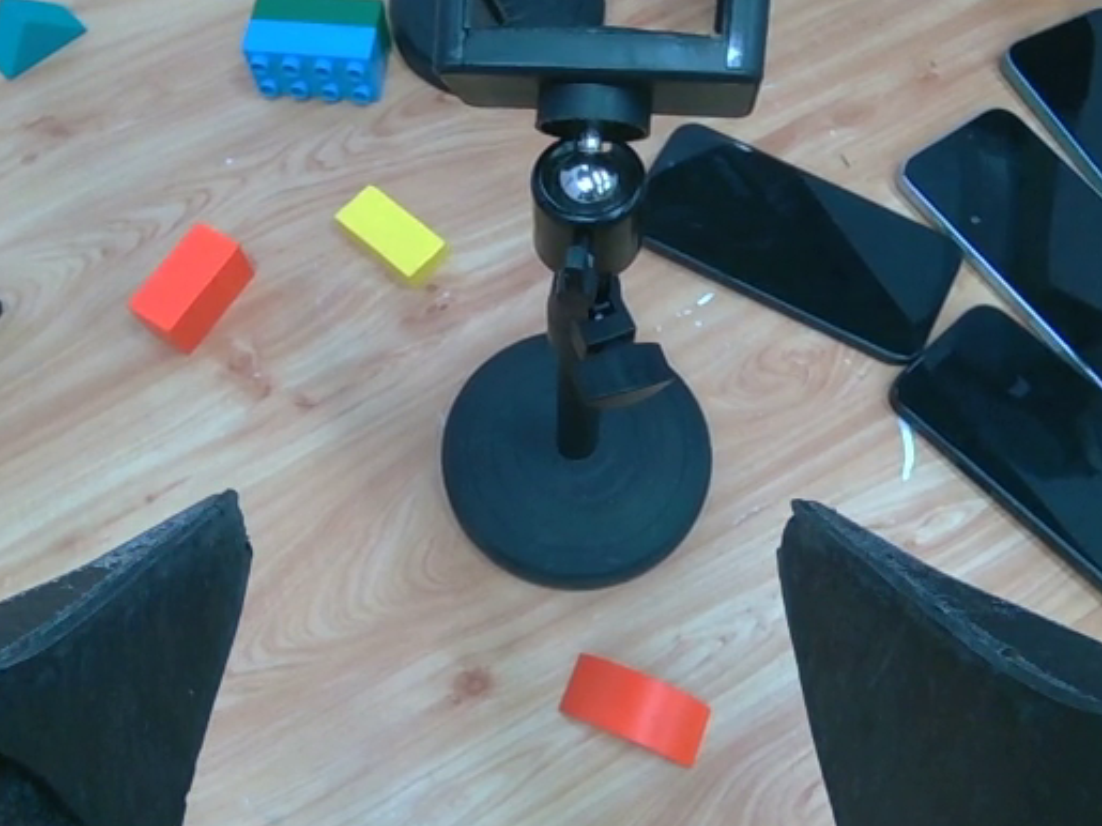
The physical width of the red block seen at x=200, y=279 comes out to 33 millimetres.
The longest visible dimension of the red block seen at x=200, y=279 is 52 millimetres.
Going straight from the phone stand seen at x=576, y=444 to the red block seen at x=200, y=279 covers 181 millimetres.
